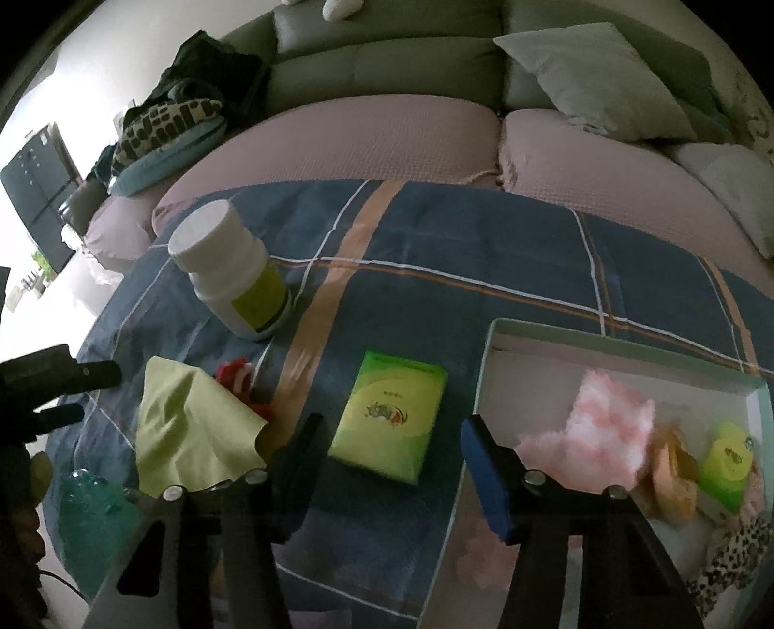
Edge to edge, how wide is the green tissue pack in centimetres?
4.7 cm

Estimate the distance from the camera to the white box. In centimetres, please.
14.9 cm

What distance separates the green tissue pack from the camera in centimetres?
14.6 cm

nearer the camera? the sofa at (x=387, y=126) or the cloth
the cloth

